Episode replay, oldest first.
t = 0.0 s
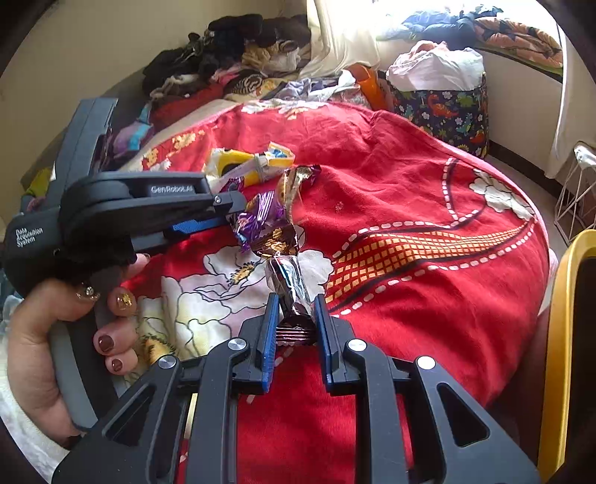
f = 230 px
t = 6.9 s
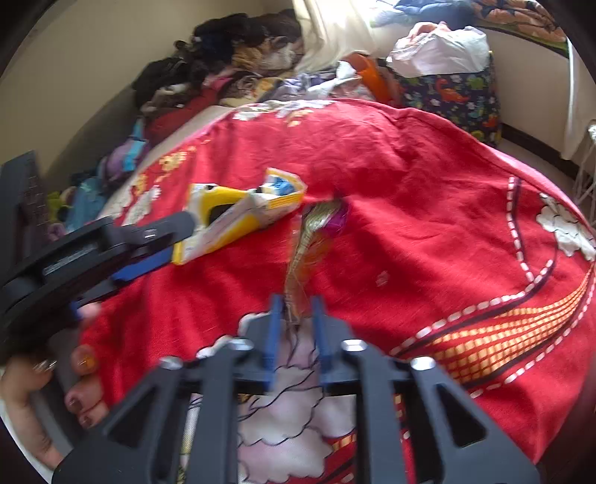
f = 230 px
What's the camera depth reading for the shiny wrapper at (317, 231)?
The distance from the camera to the shiny wrapper at (317, 231) is 123 millimeters.

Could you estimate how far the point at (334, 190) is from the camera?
The point at (334, 190) appears at a camera distance of 182 millimeters.

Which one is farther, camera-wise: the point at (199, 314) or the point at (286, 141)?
Ranking the point at (199, 314) and the point at (286, 141) by depth, the farther comes out as the point at (286, 141).

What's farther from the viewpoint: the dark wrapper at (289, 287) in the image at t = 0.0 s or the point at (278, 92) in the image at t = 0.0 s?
Between the dark wrapper at (289, 287) in the image at t = 0.0 s and the point at (278, 92) in the image at t = 0.0 s, the greater distance from the camera belongs to the point at (278, 92) in the image at t = 0.0 s.

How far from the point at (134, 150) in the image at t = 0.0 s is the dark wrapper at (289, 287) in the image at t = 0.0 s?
Measured in 3D, the distance from the dark wrapper at (289, 287) in the image at t = 0.0 s to the point at (134, 150) in the image at t = 0.0 s is 1178 millimeters.

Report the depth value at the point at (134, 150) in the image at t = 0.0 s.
Seen from the camera, the point at (134, 150) in the image at t = 0.0 s lies at a depth of 843 millimeters.

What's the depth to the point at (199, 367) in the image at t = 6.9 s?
The distance from the camera to the point at (199, 367) in the image at t = 6.9 s is 68 millimeters.

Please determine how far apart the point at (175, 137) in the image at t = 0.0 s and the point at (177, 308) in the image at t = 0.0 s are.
As the crow flies, the point at (175, 137) in the image at t = 0.0 s to the point at (177, 308) in the image at t = 0.0 s is 520 millimeters.

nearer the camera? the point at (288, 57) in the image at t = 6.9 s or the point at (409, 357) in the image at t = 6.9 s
Out of the point at (288, 57) in the image at t = 6.9 s and the point at (409, 357) in the image at t = 6.9 s, closest to the camera is the point at (409, 357) in the image at t = 6.9 s.

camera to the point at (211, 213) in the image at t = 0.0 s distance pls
The range from the camera to the point at (211, 213) in the image at t = 0.0 s is 155 millimeters.

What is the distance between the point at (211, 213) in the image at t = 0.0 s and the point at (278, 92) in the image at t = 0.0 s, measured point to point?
The distance separating the point at (211, 213) in the image at t = 0.0 s and the point at (278, 92) in the image at t = 0.0 s is roughly 1488 millimeters.

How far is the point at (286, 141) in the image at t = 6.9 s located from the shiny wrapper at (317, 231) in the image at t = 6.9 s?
As the crow flies, the point at (286, 141) in the image at t = 6.9 s to the shiny wrapper at (317, 231) in the image at t = 6.9 s is 169 millimeters.

